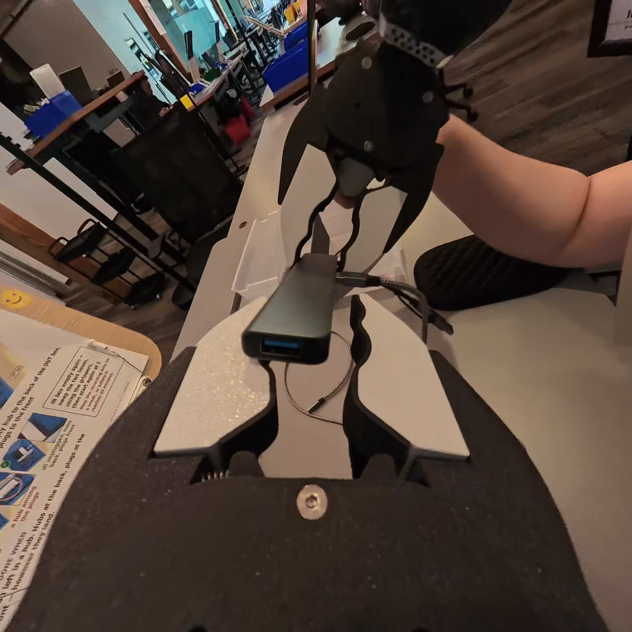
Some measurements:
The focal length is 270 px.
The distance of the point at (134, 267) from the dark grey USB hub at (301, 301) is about 152.2 inches.
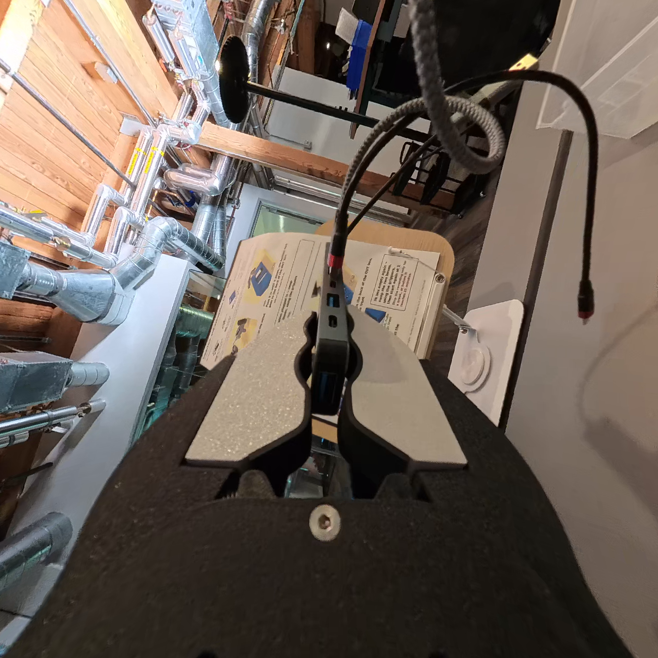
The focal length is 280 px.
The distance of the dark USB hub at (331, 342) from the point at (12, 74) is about 104.1 inches.
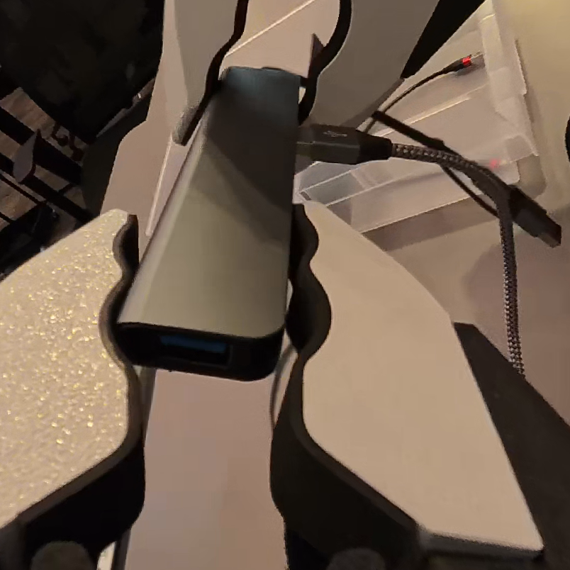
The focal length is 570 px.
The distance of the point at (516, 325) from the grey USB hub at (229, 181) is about 10.5 inches.
